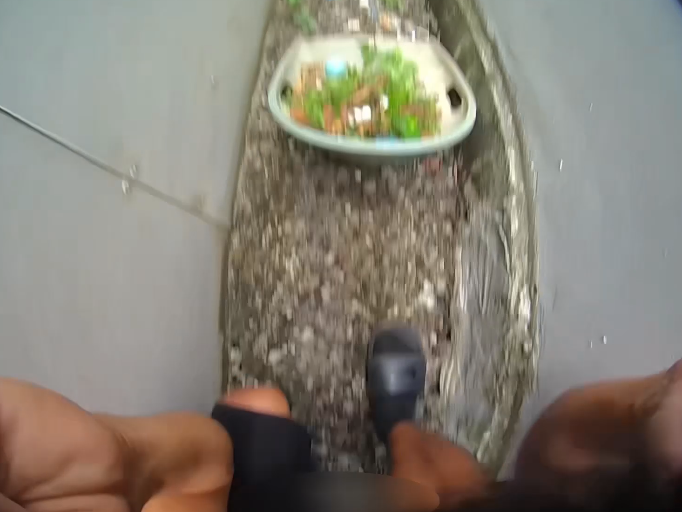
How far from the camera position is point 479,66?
43.0cm

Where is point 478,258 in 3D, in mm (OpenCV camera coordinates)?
(257, 7, 489)

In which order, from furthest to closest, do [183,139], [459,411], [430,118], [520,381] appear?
[430,118] > [459,411] > [520,381] > [183,139]

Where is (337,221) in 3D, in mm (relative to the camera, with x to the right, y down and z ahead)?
(-6, -70, 592)

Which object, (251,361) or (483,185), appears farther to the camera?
(251,361)

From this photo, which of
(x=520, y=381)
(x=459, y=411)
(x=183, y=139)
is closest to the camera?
(x=183, y=139)

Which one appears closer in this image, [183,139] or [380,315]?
[183,139]

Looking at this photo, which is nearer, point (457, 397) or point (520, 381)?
point (520, 381)

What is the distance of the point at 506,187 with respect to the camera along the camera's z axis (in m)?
0.41

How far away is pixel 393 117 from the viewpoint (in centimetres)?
47.6

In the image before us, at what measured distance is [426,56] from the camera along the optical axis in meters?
0.55

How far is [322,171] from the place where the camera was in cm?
59.3

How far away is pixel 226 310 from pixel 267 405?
0.27m

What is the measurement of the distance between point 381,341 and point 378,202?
0.28 meters

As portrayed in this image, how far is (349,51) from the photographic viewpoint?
55.1cm

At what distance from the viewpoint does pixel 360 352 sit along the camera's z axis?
571 millimetres

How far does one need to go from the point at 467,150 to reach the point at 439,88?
0.550 ft

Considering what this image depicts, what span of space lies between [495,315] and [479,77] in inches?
17.44

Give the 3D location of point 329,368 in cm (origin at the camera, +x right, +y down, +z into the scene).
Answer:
(-2.0, 23.4, 56.7)

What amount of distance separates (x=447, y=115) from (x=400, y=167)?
0.16m

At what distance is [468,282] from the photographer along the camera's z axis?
52.3 centimetres

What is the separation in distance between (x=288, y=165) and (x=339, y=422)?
0.57 m

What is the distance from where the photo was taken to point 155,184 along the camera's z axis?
260 mm
